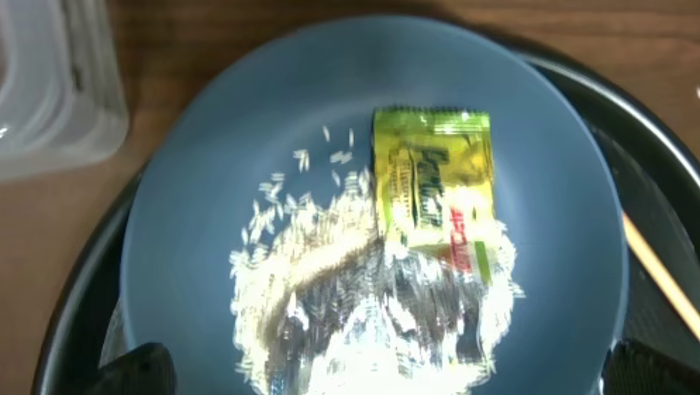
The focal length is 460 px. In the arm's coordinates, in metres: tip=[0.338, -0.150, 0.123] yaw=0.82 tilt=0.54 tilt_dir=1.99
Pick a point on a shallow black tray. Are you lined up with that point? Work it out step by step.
Shallow black tray: at (673, 206)
Going straight down, the gripper lands at: (329, 285)
Offset right in the image ≈ 0.196 m
Offset up in the image ≈ 0.039 m
Image right, in the arm's axes = (cos(yaw), sin(yaw)) = (cos(0.82), sin(0.82)) = (0.682, 0.731)
Image up, in the arm's axes = (-sin(yaw), cos(yaw)) = (-0.731, 0.682)
Move = offset right × image right + offset up × image up = 0.196 × (0.682, 0.731) + 0.039 × (-0.731, 0.682) = (0.105, 0.170) m
Goal = tip + move = (0.338, -0.150) + (0.105, 0.170) = (0.443, 0.020) m
Length of the move = √(0.105² + 0.170²) = 0.200 m
Lined up (within 0.02 m)? 0.200 ≥ 0.02, so no
